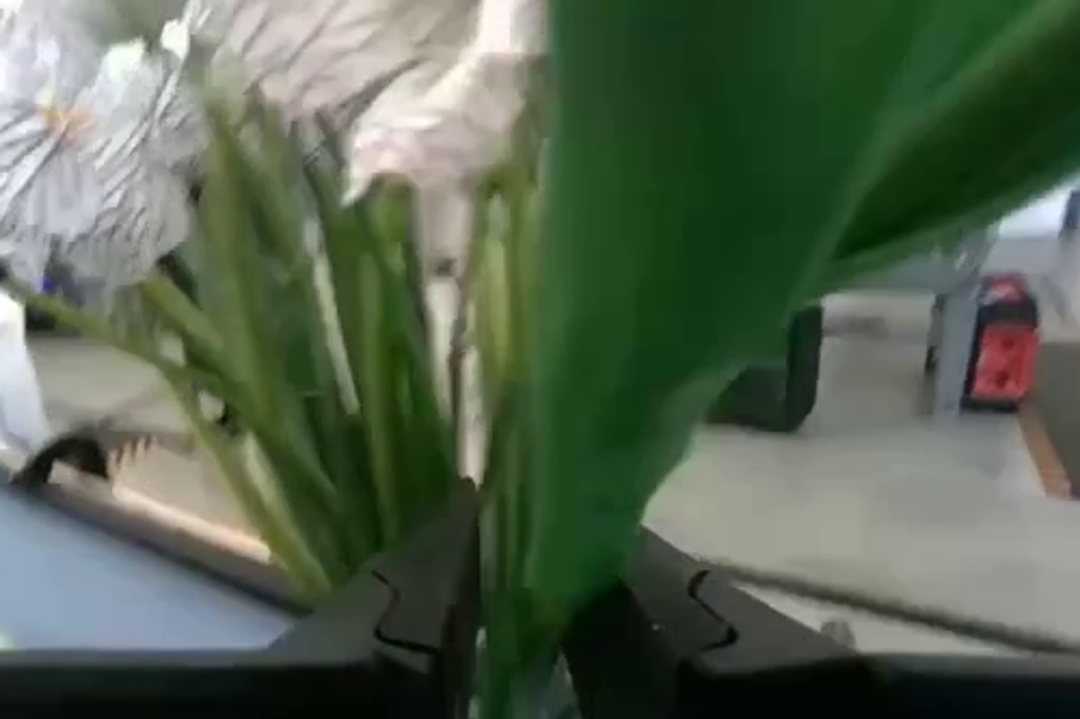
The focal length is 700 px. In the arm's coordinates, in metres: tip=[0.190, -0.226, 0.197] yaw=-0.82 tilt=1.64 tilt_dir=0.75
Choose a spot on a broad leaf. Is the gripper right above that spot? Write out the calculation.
Broad leaf: pixel (700, 238)
Spot straight below the gripper: below the image
Gap right in the image ≈ 0.016 m
Gap up in the image ≈ -0.040 m (measured parallel to the ground, though from here the point appears above the landing spot)
Image right, in the arm's axes = (cos(yaw), sin(yaw)) = (cos(-0.82), sin(-0.82)) = (0.682, -0.731)
Image up, in the arm's axes = (-sin(yaw), cos(yaw)) = (0.731, 0.682)
Move = gap right × image right + gap up × image up = 0.016 × (0.682, -0.731) + (-0.040) × (0.731, 0.682) = (-0.018, -0.039) m
Goal = tip + move = (0.190, -0.226) + (-0.018, -0.039) = (0.172, -0.265) m
Length of the move = √((-0.018)² + (-0.039)²) = 0.043 m
Lined up (within 0.02 m)? 0.043 ≥ 0.02, so no
